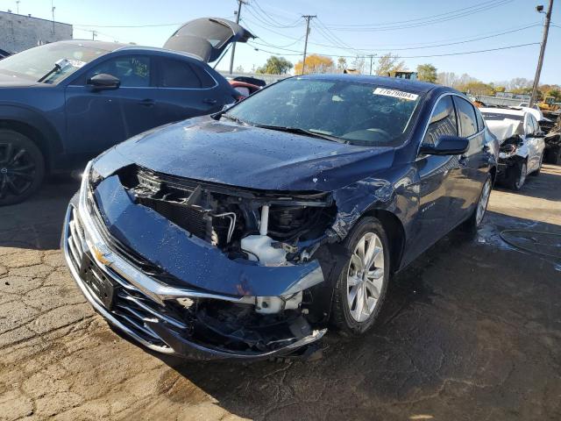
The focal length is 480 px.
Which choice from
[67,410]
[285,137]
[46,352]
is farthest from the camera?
[285,137]

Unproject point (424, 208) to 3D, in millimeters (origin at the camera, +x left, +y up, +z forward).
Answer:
(-1120, 17, 3727)

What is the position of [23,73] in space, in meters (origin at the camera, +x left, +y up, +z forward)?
(2.96, 1.58, 5.51)

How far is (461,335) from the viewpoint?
3447 mm

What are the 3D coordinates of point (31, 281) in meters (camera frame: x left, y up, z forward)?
(1.85, -0.53, 3.58)

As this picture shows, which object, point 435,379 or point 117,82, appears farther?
point 117,82

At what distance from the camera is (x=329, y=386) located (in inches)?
107

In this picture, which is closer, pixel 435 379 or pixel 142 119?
pixel 435 379

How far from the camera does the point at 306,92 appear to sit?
430cm

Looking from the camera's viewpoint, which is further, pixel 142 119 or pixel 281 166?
pixel 142 119

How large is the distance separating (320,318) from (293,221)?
0.56 m

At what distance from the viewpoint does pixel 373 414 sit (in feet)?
8.28

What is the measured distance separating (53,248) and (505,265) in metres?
4.42

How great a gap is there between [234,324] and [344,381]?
0.81 meters

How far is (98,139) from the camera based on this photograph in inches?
218

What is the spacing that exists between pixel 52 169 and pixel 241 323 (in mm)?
3827

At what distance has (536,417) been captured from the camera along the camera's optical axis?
265cm

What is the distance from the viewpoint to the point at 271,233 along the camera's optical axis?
8.48 ft

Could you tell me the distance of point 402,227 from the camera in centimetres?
338

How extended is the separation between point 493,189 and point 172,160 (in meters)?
8.52

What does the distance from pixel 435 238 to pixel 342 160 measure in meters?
1.68

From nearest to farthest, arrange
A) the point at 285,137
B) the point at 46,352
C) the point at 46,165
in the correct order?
the point at 46,352 < the point at 285,137 < the point at 46,165

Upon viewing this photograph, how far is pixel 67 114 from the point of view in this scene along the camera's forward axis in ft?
17.1
